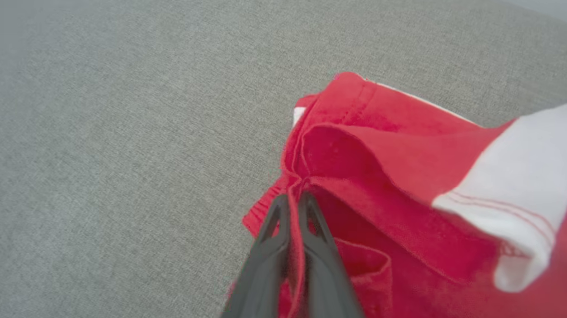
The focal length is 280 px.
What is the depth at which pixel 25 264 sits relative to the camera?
17.9 cm

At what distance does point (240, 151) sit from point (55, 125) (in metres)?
0.150

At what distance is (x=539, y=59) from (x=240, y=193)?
0.732 ft

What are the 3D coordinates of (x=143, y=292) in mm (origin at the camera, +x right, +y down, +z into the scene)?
(-81, 77, 154)

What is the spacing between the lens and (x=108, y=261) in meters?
0.165

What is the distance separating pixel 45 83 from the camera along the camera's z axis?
0.239m

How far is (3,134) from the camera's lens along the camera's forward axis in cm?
22.7

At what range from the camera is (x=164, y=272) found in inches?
6.14

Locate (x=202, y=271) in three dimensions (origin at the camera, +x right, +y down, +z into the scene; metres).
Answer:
(-0.046, 0.064, 0.152)

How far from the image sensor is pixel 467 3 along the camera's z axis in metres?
0.217

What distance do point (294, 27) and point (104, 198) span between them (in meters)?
0.181

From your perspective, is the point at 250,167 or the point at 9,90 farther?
the point at 9,90

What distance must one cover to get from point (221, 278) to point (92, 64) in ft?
0.668

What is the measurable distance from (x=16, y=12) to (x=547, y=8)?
50.2 centimetres

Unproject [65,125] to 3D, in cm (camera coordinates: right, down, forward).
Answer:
(-16.1, -2.4, 21.4)

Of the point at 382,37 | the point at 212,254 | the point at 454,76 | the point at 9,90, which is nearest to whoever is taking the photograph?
the point at 212,254

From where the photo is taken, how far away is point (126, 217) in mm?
174

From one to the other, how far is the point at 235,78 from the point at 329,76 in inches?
2.58

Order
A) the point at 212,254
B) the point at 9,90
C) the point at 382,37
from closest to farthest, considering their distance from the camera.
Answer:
the point at 212,254, the point at 382,37, the point at 9,90

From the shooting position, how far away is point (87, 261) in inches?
6.64

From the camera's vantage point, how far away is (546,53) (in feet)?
0.602

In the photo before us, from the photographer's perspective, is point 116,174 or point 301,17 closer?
point 116,174

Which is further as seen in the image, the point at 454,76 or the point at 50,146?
the point at 50,146
